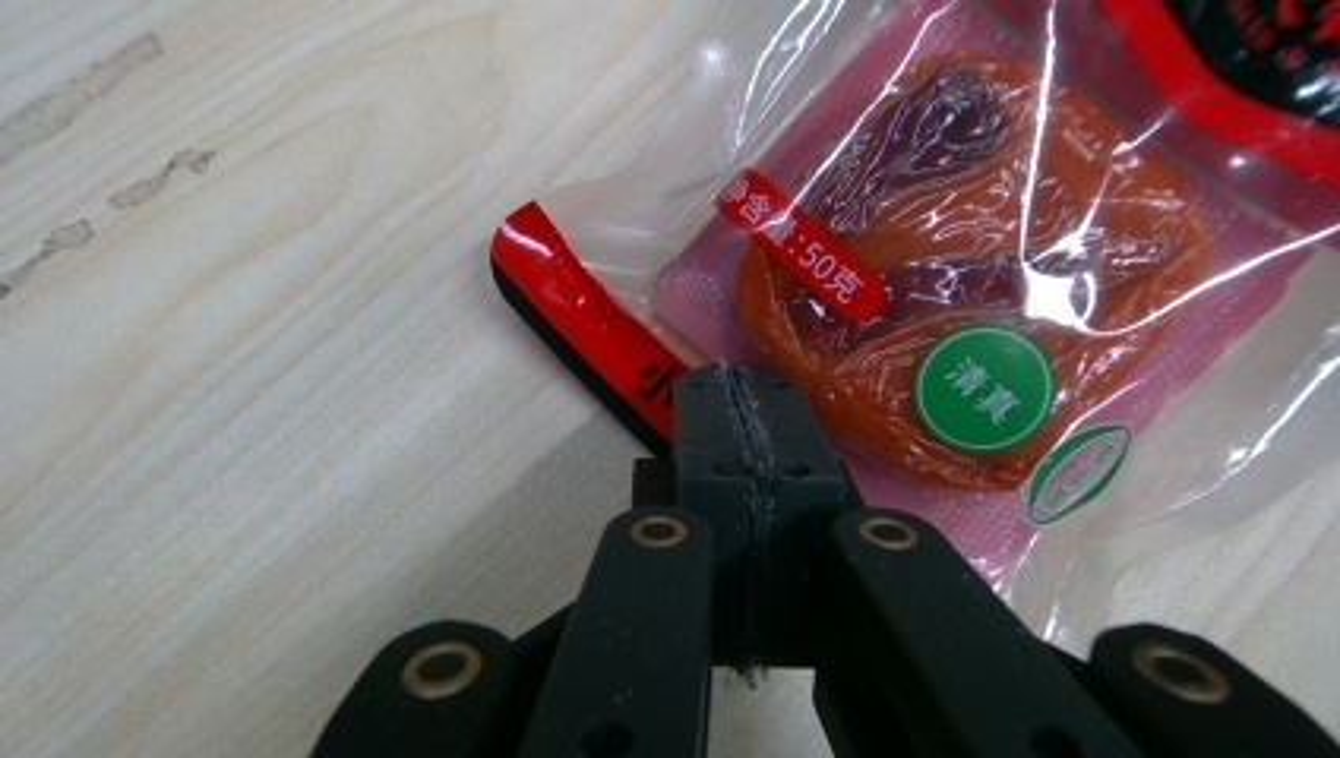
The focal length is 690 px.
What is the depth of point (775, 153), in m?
0.127
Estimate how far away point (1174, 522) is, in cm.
11.6
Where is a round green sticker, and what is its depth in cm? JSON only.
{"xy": [981, 386], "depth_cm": 10.4}
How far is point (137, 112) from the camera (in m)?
0.126
